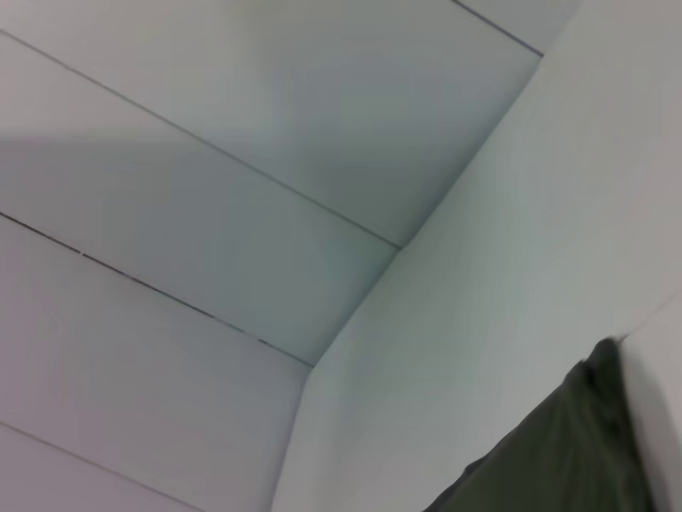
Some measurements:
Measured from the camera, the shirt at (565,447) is 17.3 in away.
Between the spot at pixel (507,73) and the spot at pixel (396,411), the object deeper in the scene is the spot at pixel (507,73).
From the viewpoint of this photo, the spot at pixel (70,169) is 46.1 in away.
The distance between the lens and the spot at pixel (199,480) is 42.9 in.
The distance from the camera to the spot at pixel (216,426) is 46.0 in.
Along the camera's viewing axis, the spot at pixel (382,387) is 34.2 in out.
